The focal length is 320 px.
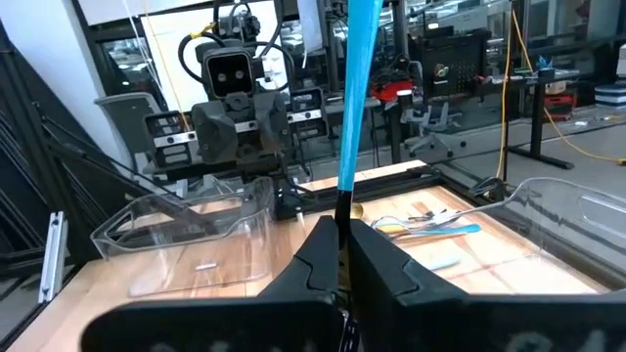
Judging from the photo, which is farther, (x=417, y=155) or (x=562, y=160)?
(x=417, y=155)

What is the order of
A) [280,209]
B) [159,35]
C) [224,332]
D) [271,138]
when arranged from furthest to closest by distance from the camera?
[159,35] > [280,209] > [271,138] > [224,332]

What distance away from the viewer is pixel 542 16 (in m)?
3.735

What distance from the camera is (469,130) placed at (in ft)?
11.845

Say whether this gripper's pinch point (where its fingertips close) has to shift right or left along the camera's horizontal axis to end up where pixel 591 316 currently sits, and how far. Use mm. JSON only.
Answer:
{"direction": "right", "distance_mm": 20}

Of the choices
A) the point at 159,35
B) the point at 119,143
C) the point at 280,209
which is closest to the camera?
the point at 280,209

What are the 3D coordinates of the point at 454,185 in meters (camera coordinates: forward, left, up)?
(0.643, -0.275, -0.021)

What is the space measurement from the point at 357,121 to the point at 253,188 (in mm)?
538

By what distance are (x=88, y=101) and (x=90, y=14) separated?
78.2cm

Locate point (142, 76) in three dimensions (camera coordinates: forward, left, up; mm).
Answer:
(3075, 1737, 962)

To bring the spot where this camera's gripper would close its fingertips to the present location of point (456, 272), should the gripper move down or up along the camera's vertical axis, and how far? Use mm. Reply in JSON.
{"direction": "down", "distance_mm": 111}

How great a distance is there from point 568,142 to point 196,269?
3935 mm

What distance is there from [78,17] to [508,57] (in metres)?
3.634

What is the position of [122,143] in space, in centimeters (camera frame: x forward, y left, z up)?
(209.3, 131.2, 21.1)

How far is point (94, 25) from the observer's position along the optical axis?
289.9 cm

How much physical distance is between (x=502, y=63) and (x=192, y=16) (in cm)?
260.2

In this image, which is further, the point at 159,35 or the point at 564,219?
the point at 159,35

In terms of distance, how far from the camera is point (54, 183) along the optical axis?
54.5 centimetres

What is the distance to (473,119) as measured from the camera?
3577 millimetres

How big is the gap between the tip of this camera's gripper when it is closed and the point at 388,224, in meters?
0.464

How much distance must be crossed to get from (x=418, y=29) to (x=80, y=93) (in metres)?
3.323

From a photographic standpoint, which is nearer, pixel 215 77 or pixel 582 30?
pixel 215 77

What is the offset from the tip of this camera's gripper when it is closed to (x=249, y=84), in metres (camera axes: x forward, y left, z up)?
(0.237, 0.087, 0.117)

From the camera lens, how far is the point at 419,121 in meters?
3.386

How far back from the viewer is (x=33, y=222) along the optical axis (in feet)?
7.228

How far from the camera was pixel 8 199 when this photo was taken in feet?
6.871

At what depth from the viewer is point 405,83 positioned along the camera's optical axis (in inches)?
98.01
